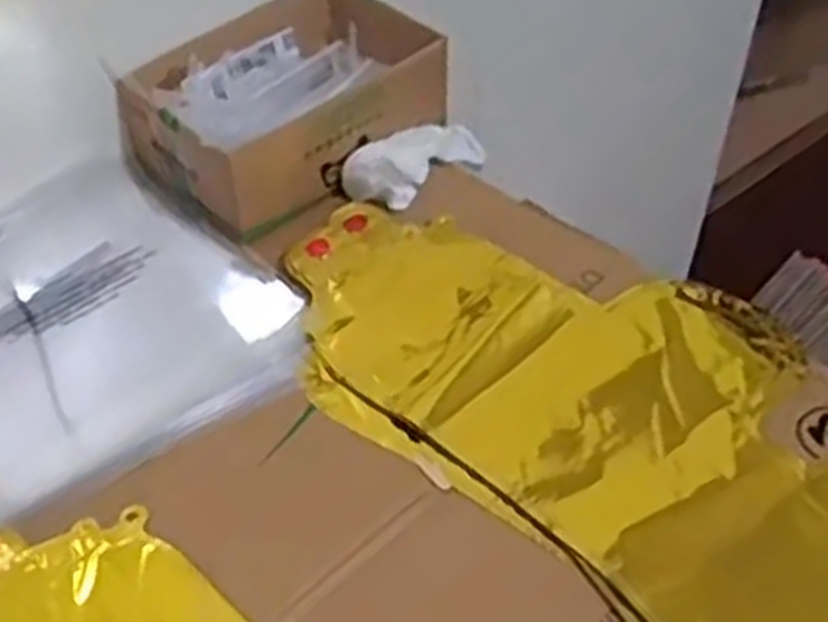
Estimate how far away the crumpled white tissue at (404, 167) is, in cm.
69.6
